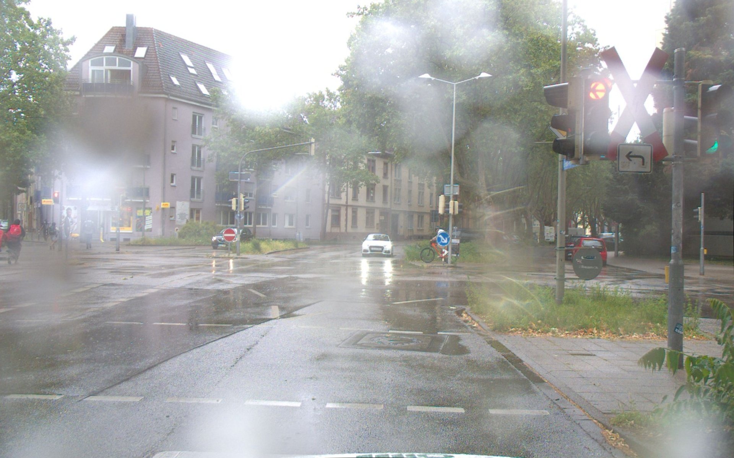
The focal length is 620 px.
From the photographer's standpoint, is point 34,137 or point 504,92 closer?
point 34,137

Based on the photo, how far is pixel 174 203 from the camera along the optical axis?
53.9 meters

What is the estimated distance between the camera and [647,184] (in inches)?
1618

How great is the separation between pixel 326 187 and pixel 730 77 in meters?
67.3

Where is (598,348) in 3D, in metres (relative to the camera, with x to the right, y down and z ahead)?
(2.94, 1.53, 8.04)

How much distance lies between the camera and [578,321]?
953 centimetres

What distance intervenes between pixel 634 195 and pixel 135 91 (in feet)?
132

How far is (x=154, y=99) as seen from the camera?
52.7 meters

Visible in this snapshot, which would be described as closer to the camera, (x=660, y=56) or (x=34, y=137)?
(x=660, y=56)

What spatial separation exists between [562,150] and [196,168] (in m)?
52.2

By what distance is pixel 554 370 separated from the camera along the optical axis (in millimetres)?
6874

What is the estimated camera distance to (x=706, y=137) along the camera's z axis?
696cm

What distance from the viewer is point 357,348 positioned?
7680 mm

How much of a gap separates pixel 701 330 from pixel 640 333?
3.37 ft

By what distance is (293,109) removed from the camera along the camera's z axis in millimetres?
54746

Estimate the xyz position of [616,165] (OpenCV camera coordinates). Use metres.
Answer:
(2.79, -0.66, 7.08)

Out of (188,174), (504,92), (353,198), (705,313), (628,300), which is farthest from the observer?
(353,198)

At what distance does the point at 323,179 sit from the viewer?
63950mm

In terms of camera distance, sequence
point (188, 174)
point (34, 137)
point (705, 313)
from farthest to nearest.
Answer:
point (188, 174)
point (34, 137)
point (705, 313)

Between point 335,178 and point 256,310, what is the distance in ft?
117

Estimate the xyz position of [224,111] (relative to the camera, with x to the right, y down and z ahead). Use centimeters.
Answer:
(-1287, -945, 5370)

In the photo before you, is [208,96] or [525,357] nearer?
[525,357]

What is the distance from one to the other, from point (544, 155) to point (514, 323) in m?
3.03
